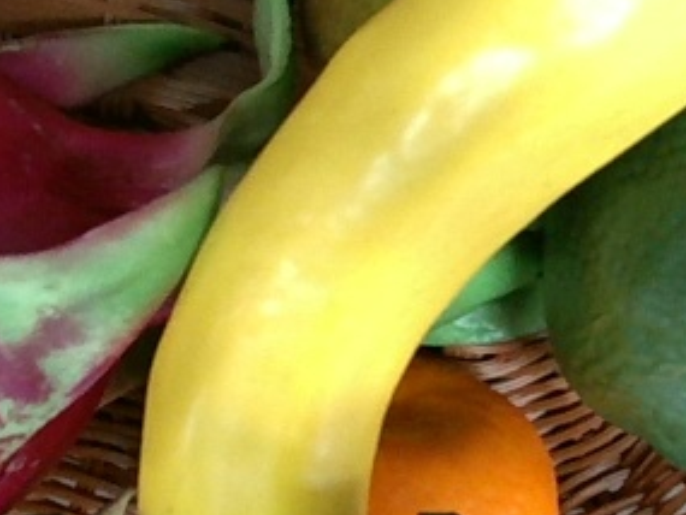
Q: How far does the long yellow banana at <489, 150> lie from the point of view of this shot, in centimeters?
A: 13.2 centimeters
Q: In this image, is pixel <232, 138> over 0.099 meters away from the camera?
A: yes
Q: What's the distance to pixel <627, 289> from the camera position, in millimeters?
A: 162 millimeters
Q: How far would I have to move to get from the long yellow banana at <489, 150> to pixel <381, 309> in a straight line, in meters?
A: 0.029 meters
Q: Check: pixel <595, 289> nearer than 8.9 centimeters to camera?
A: no
